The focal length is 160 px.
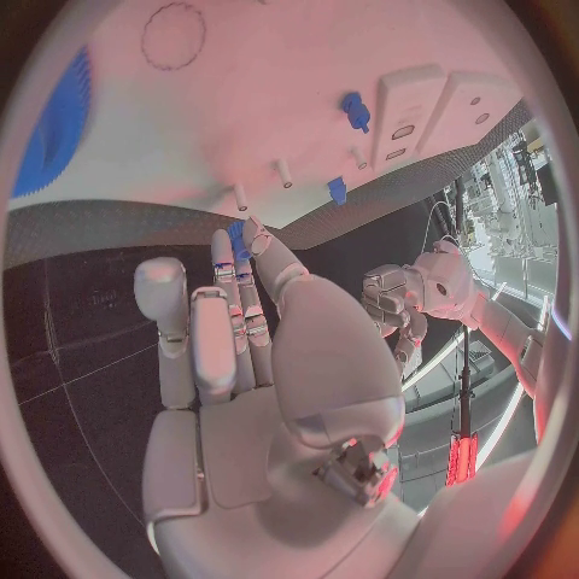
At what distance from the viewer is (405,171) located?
0.200 meters

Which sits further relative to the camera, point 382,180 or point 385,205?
point 385,205

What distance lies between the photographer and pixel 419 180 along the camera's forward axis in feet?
0.810

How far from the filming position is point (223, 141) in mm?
80

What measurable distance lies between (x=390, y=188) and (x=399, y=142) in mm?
185

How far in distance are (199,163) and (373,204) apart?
0.381m

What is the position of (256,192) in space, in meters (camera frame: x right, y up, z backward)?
(-0.028, 0.078, -0.150)

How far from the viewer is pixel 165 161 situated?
0.069m

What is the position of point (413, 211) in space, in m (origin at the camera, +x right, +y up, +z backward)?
(0.551, 0.265, -0.537)

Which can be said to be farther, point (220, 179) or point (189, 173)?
point (220, 179)

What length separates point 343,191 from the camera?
177mm

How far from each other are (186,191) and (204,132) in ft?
0.161

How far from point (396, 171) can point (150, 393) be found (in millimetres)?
848

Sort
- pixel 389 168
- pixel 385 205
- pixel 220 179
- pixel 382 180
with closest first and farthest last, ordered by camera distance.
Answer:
pixel 220 179, pixel 389 168, pixel 382 180, pixel 385 205

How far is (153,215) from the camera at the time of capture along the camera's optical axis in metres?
0.106

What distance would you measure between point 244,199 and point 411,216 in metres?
0.742

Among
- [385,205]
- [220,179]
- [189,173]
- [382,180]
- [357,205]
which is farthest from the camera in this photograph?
[385,205]

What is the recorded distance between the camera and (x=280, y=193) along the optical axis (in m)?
0.171

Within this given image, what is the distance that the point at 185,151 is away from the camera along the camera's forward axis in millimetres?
72

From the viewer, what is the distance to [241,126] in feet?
0.245

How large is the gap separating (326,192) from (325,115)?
12.8 centimetres

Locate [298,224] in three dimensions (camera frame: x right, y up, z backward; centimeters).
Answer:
(2.8, 10.1, -30.9)

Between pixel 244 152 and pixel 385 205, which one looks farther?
pixel 385 205
